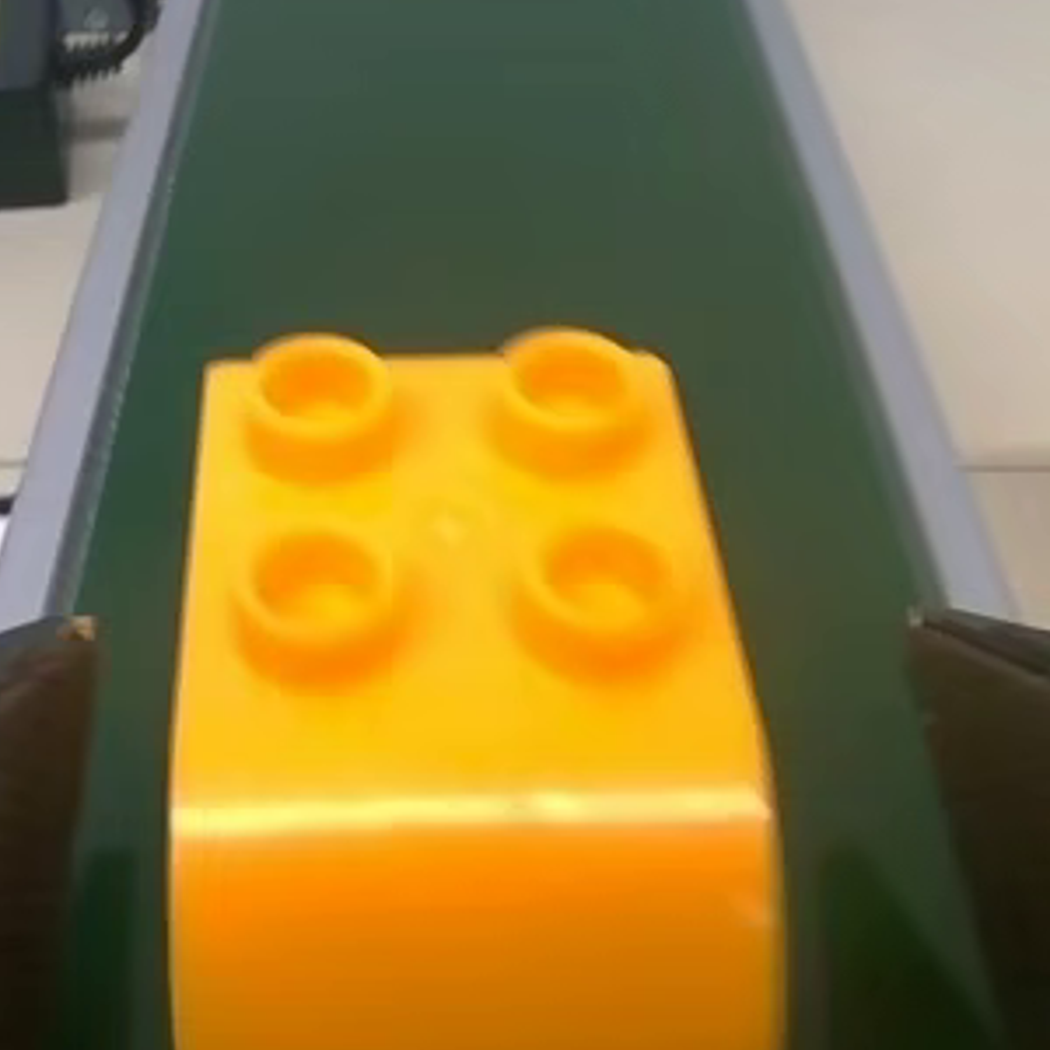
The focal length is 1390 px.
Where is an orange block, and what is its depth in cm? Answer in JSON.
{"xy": [474, 785], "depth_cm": 7.7}
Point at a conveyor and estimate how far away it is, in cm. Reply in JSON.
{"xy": [463, 5], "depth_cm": 20.7}
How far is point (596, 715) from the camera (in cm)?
8.0
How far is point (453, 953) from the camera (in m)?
0.076
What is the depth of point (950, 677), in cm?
9.5
